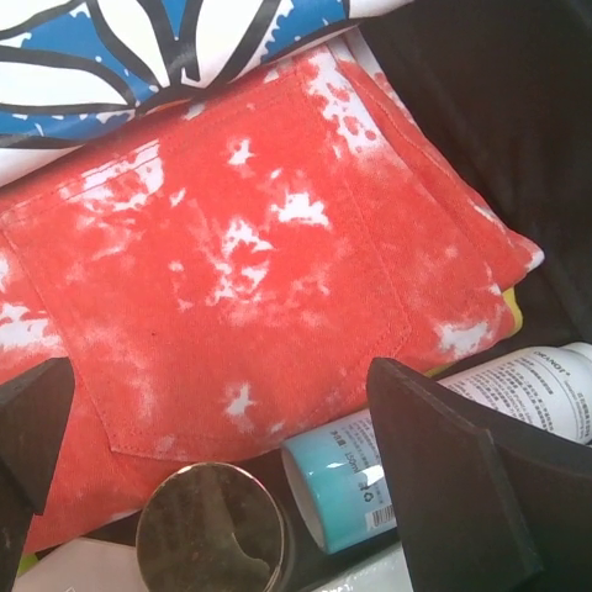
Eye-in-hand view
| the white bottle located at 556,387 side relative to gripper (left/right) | Right. |
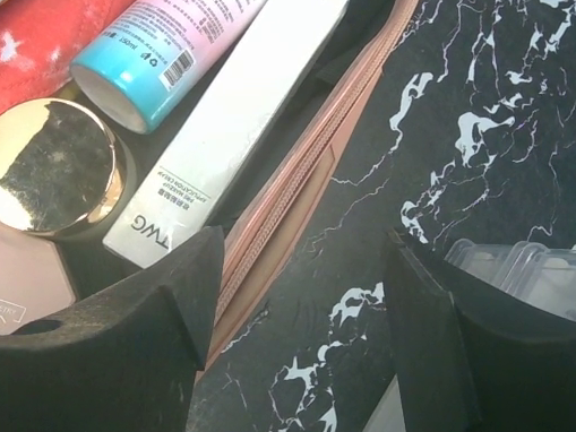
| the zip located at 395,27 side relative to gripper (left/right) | Right. |
